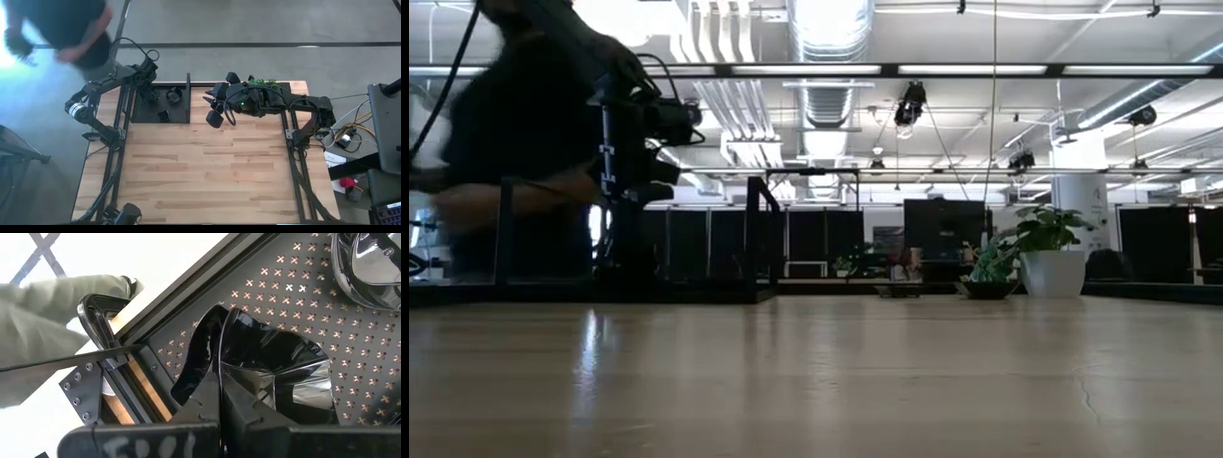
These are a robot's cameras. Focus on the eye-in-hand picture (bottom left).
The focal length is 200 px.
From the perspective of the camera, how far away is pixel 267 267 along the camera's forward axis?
17.7 centimetres

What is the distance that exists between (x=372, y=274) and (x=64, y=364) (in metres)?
0.223

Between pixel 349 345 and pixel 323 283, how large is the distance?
0.056 metres

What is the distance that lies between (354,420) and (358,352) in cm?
5.9

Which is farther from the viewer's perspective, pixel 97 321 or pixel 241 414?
pixel 97 321

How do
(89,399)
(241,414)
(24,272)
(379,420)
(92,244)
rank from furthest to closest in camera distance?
(24,272), (92,244), (89,399), (379,420), (241,414)

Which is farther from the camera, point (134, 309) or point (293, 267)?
point (134, 309)

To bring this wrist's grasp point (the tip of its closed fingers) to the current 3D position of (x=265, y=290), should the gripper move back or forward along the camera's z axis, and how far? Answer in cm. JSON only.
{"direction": "forward", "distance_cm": 6.9}

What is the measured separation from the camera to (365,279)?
14.6 centimetres

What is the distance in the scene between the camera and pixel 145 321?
199mm

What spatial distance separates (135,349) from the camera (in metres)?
0.209

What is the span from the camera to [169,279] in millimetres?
188

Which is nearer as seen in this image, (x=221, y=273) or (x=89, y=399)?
(x=221, y=273)

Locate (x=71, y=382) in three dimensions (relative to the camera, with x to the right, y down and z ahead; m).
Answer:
(-0.146, 0.039, 0.224)

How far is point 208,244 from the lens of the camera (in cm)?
17.4

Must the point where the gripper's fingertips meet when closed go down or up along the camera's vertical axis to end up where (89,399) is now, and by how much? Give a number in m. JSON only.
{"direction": "down", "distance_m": 0.038}

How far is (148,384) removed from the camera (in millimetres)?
213

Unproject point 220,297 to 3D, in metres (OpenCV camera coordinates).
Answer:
(0.017, -0.047, 0.191)

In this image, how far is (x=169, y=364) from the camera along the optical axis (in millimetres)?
212

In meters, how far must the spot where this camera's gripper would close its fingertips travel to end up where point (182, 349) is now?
0.103

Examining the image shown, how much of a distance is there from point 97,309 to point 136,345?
5.4cm

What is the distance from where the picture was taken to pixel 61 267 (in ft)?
4.245

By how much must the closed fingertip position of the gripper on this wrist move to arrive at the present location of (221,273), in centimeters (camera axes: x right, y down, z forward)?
(0.6, -8.5, 7.1)

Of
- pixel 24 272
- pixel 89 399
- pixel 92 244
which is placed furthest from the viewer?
pixel 24 272

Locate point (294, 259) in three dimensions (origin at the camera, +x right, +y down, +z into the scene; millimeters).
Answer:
(78, -74, 171)

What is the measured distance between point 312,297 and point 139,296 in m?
0.160

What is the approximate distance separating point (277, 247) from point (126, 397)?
0.665 feet
